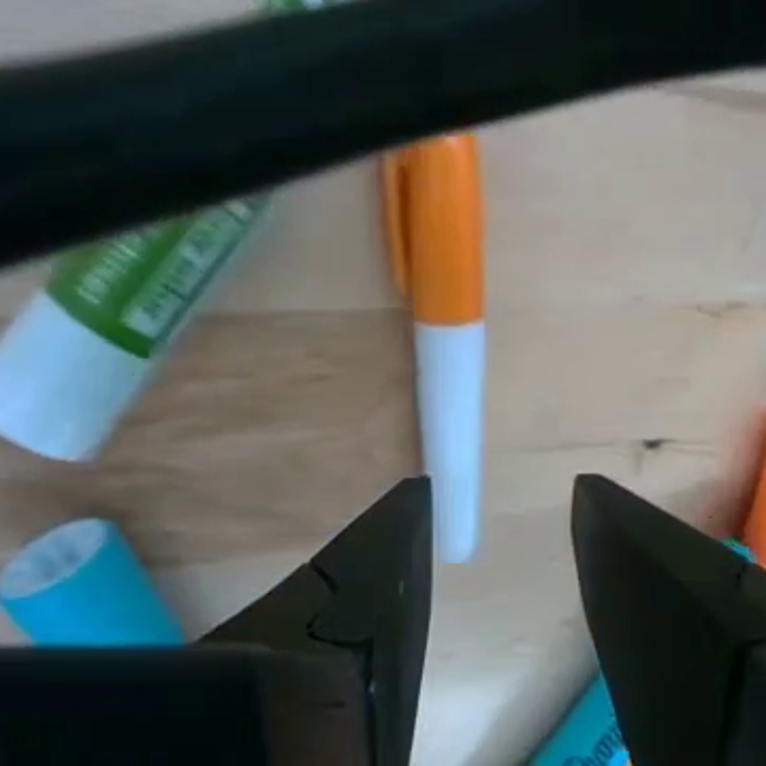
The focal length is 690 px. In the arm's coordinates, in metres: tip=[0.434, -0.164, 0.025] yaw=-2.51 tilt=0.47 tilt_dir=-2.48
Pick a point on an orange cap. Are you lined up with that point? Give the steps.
Orange cap: pixel (442, 312)
Spot straight below the gripper: (450, 462)
Error right in the picture: about -0.002 m
Error up in the picture: about 0.028 m
Picture right, in the arm's axes = (cos(yaw), sin(yaw)) = (cos(-2.51), sin(-2.51)) = (-0.807, -0.590)
Picture up, in the arm's axes = (-sin(yaw), cos(yaw)) = (0.590, -0.807)
Move = error right * picture right + error up * picture up = -0.002 * (-0.807, -0.590) + 0.028 * (0.590, -0.807) = (0.018, -0.021) m
New position = tip + move = (0.434, -0.164) + (0.018, -0.021) = (0.452, -0.185) m
Distance to move = sqrt(0.018^2 + (-0.021)^2) = 0.028 m
Lined up (within 0.02 m)? 0.028 >= 0.02, so no
